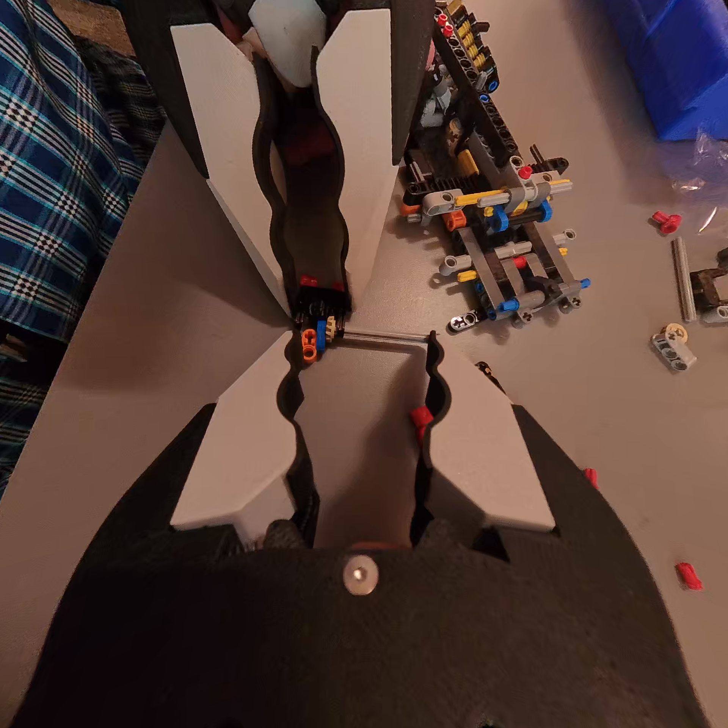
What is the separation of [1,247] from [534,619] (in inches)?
7.79

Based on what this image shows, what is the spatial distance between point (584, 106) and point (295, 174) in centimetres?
21.0

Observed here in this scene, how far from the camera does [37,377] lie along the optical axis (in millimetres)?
141

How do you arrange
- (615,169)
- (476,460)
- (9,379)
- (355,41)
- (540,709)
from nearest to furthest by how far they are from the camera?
(540,709) < (476,460) < (355,41) < (9,379) < (615,169)

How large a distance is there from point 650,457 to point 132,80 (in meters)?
0.37

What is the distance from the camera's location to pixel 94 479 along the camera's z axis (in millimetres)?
131

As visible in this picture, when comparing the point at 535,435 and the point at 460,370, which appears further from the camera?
the point at 460,370

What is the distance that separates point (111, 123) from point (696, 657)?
1.309ft

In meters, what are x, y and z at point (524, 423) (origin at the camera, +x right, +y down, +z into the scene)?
(0.045, 0.017, 0.085)

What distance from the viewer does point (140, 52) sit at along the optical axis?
0.320 feet

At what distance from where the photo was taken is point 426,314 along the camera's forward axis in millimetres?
166

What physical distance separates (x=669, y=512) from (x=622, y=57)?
1.042 ft

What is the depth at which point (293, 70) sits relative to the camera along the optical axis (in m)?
0.12

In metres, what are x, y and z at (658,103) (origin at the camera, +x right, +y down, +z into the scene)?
(0.201, -0.177, 0.208)

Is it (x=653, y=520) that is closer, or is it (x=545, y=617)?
(x=545, y=617)

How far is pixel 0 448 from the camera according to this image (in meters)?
0.15

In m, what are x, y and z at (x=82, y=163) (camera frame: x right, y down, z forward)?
(-0.129, -0.092, 0.139)

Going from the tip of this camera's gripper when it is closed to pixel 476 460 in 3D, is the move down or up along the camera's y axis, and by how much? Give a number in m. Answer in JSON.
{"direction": "down", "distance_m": 0.038}

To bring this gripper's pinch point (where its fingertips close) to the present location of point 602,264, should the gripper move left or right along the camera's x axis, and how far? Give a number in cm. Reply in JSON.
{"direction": "right", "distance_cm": 14.4}

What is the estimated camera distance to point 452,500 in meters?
0.07

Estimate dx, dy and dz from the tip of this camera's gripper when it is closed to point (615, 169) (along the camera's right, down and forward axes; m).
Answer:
(0.167, -0.114, 0.051)

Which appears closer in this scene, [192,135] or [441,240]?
[192,135]

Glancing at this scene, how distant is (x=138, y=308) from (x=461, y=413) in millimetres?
157

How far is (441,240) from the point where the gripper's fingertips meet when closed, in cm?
7.6

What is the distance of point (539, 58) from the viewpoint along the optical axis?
22.0 cm

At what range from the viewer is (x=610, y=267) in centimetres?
18.5

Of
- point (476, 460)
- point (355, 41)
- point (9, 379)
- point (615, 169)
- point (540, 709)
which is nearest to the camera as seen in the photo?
point (540, 709)
